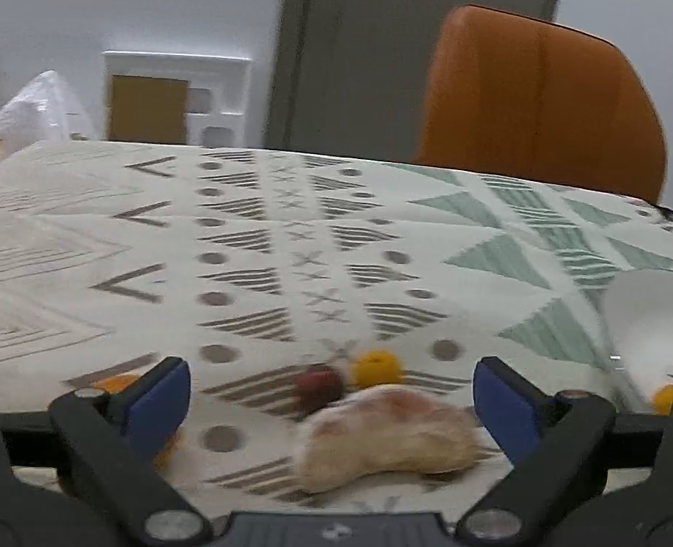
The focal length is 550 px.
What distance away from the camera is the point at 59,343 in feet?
0.845

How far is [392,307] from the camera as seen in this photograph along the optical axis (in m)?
0.327

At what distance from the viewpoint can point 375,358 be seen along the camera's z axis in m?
0.270

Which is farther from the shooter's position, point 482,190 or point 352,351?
point 482,190

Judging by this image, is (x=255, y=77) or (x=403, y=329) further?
(x=255, y=77)

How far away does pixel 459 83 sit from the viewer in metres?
0.699

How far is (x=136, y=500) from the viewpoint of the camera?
0.066 metres

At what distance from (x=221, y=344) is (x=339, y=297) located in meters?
0.083

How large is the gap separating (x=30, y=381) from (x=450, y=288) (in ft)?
0.866

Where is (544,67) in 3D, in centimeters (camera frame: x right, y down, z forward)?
(33.8, -33.0, 79.3)

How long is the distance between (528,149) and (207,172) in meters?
0.570

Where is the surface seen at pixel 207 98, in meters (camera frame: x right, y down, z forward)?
(-0.409, -0.547, 1.623)

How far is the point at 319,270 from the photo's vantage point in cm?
35.9

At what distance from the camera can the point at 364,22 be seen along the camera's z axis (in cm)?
157.4

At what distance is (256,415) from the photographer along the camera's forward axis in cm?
25.2

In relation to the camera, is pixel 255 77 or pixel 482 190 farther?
pixel 255 77

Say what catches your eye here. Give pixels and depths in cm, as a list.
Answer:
- small orange fruit (377,368): 26.7 cm
- pale pomelo segment (384,440): 23.5 cm
- dark red fruit (318,385): 25.0 cm

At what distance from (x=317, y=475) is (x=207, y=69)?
158.1 cm
